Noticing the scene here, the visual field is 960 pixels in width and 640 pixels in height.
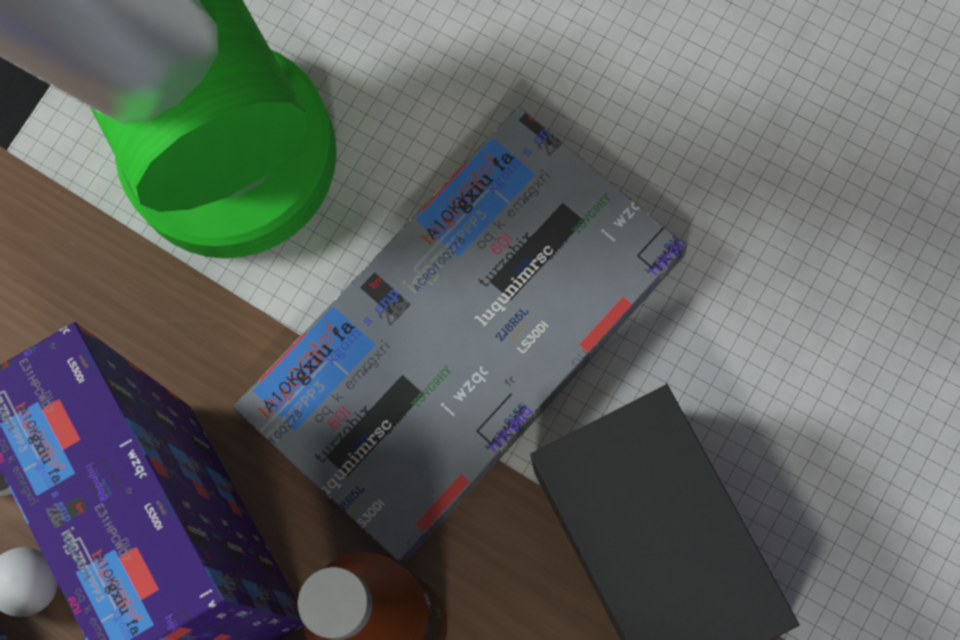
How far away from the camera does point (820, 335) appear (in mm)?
906

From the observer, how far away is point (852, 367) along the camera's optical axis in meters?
0.90

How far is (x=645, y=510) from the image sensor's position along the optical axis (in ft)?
2.67

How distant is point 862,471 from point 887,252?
0.13 m

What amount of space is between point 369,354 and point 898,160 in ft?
1.13

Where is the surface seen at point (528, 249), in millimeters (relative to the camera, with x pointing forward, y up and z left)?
(906, 42, -29)

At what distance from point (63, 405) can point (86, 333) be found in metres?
0.04

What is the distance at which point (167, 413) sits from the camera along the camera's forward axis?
819 mm

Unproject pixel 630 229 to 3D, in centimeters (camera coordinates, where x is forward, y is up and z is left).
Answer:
(90.5, 5.4, -9.0)

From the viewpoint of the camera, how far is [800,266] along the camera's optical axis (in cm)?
91.7

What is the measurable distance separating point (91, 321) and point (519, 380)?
10.62 inches

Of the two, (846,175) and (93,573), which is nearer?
(93,573)

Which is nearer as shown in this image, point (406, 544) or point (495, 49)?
point (406, 544)

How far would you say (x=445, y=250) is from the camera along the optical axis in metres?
0.91

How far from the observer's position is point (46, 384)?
70.4cm

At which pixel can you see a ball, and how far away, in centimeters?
[25, 582], 86.4 centimeters

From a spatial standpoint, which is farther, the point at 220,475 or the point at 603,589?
the point at 220,475

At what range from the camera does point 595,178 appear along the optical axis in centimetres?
91.4
